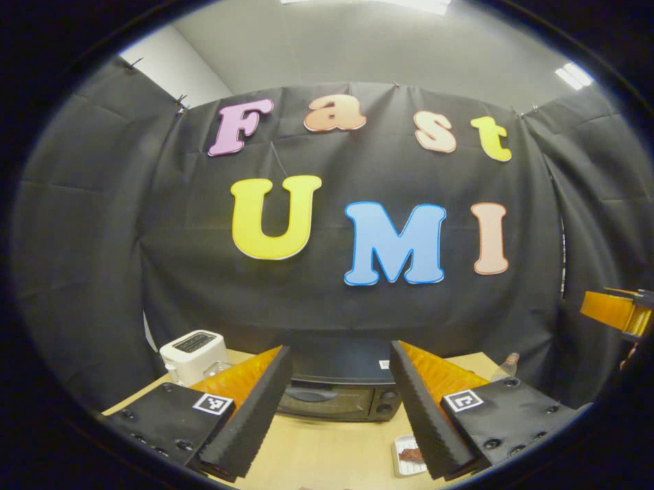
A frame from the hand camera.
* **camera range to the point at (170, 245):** 781mm
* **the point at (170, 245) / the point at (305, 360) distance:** 763mm
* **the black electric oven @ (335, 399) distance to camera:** 364mm
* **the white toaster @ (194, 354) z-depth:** 464mm
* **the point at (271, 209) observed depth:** 774mm
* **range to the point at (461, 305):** 692mm
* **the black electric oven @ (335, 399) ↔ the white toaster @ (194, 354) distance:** 404mm
